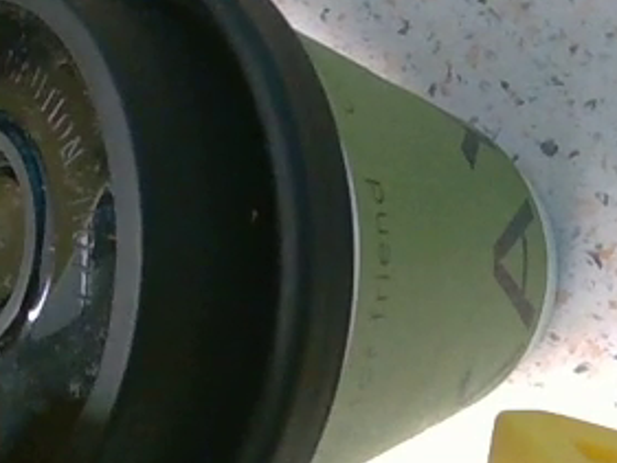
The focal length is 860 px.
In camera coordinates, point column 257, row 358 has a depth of 9 centimetres.
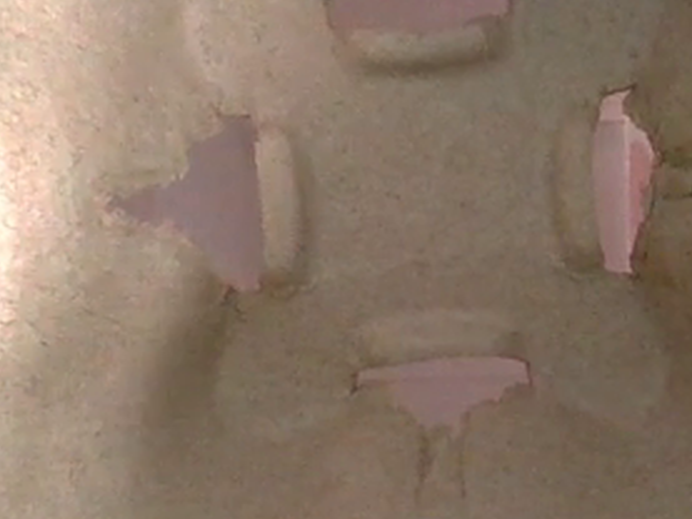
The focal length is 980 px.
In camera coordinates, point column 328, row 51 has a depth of 11 centimetres.
